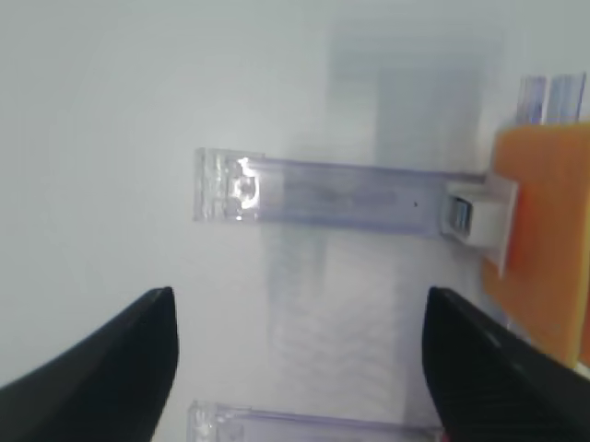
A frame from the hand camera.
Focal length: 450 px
Q1. what is distance of pixel (399,219) to the camera
A1. 249 mm

Q2. At what distance from the camera does the cheese located at (544,238) appear?
A2. 171 mm

Q3. Distance of the cheese located at (544,238) relative to pixel (413,112)?
A3. 96 mm

Q4. Depth reading at pixel (413,112)?
A4. 239 mm

Q5. Judge whether pixel (527,210) lies more than 80 mm away from the camera.
A5. Yes

Q6. Q: distance between pixel (399,219) and pixel (286,392)?
A6. 124 mm

